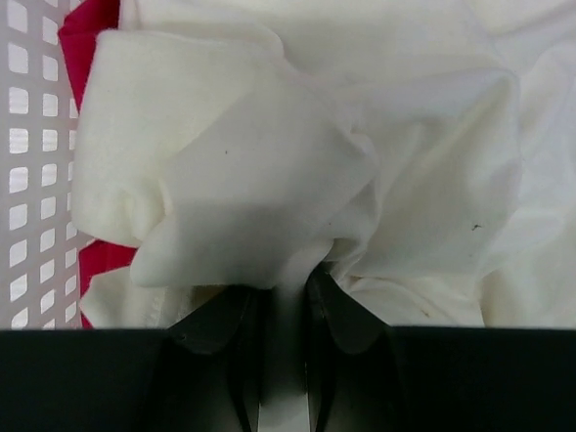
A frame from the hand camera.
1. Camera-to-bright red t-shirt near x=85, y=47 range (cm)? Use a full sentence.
From the lens, the bright red t-shirt near x=85, y=47 is about 12.7 cm away.
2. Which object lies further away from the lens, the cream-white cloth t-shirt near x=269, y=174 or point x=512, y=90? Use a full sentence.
Measured from the camera, the farther of the cream-white cloth t-shirt near x=269, y=174 and point x=512, y=90 is point x=512, y=90.
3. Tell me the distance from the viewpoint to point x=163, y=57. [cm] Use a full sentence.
From where the picture was taken, point x=163, y=57 is about 11.3 cm away.
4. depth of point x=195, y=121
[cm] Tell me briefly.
Measured from the camera, point x=195, y=121 is 11.4 cm away.
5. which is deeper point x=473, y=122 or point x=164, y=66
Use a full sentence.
Comparing how far point x=473, y=122 and point x=164, y=66 are from the camera, the farther is point x=473, y=122.
